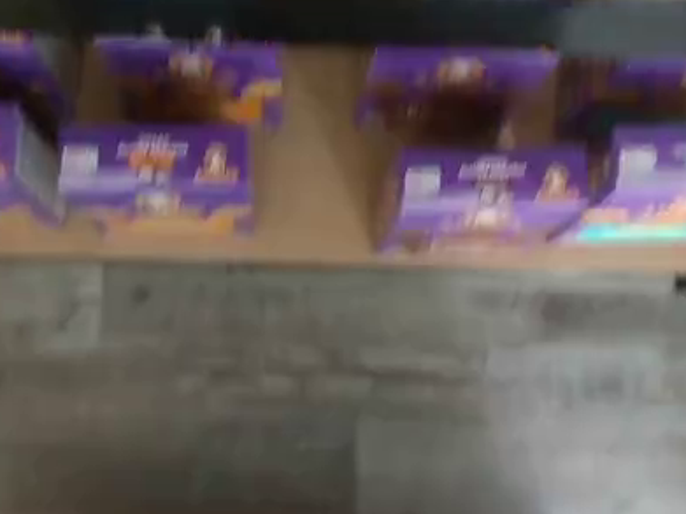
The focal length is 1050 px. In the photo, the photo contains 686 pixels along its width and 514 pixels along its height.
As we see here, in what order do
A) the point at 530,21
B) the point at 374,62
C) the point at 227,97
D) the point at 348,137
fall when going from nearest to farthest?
the point at 530,21 < the point at 374,62 < the point at 227,97 < the point at 348,137

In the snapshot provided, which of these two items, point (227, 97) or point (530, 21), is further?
point (227, 97)

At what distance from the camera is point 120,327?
1.005 metres

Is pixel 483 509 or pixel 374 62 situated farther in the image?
pixel 483 509

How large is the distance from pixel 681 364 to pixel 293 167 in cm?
41.9

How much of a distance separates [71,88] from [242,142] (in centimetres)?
22.3

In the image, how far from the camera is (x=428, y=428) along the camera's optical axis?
100.8 centimetres

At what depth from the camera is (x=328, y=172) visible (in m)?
0.956

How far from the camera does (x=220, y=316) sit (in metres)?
1.011

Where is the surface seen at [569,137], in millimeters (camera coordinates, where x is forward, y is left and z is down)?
(932, -197, -104)

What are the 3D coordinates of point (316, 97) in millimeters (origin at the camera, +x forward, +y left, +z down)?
(964, 24, -146)

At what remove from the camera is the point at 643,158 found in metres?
0.792

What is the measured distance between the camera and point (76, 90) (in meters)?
0.916

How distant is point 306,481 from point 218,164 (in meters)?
0.373

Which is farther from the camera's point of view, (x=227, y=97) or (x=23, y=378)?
(x=23, y=378)

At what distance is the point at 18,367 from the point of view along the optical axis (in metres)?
0.994

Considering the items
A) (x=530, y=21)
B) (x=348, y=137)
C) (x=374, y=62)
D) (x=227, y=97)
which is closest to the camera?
(x=530, y=21)

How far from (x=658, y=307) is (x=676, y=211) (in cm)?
20.7

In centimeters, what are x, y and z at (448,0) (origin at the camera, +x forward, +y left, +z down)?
(33.6, -3.3, -8.1)

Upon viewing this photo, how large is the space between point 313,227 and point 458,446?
0.834 feet

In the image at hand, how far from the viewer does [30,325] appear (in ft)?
3.282

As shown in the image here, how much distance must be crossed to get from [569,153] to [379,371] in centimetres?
33.2

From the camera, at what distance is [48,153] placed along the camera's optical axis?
836 mm
